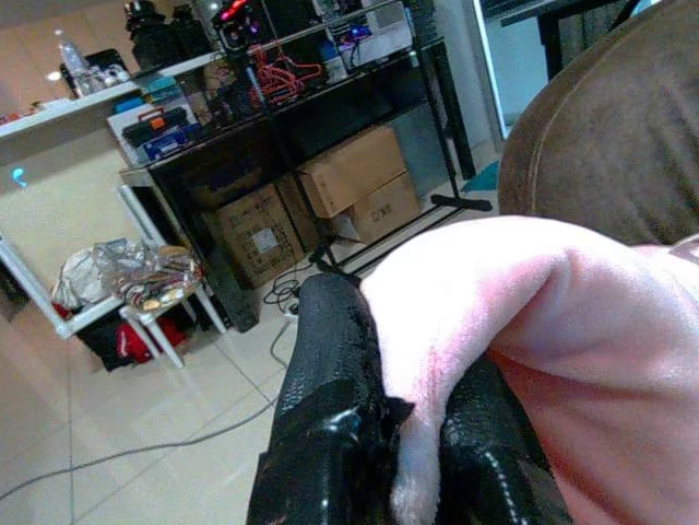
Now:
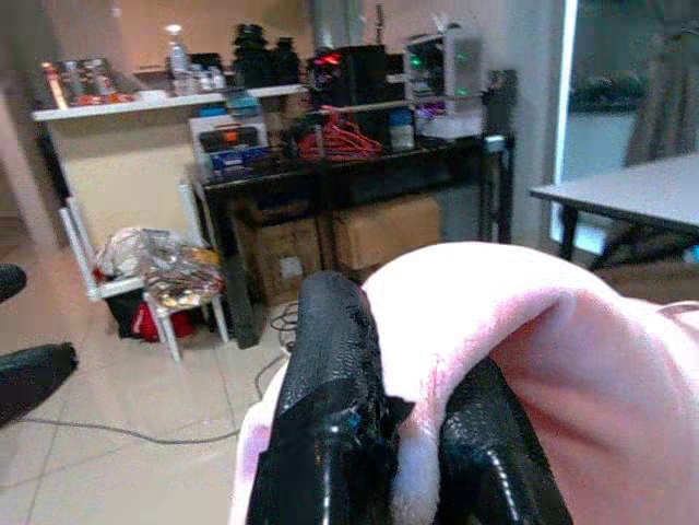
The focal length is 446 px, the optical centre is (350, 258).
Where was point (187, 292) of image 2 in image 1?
[167, 288]
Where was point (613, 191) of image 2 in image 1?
out of view
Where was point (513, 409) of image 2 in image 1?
on the gripper
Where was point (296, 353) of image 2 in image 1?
on the gripper
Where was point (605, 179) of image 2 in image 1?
out of view
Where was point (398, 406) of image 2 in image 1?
on the gripper
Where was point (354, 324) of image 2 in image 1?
on the gripper
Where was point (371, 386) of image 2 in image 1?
on the gripper
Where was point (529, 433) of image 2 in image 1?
on the gripper
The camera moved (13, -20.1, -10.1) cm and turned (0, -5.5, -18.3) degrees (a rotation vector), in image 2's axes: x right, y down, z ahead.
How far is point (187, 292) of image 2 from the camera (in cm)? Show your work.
Same point in image 1: (167, 288)
Lens distortion: small
Without the rotation = (167, 288) rotated by (0, 5.5, 18.3) degrees = (214, 237)
Parallax in y = 237 − 292 = -55 px
Pixels from centre = 237 − 258 = -21 px
Depth = (focal length × move down − pixels from centre × move ahead) / parallax = (446 × (-20.1) − (-21) × (-10.1)) / (-55) = (-8964.6 − 212.1) / (-55) = -9176.7 / (-55) = 166.8 cm
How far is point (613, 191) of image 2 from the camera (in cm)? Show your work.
Same point in image 1: out of view, so can't triangulate
Estimated depth ≈ 94.2 cm
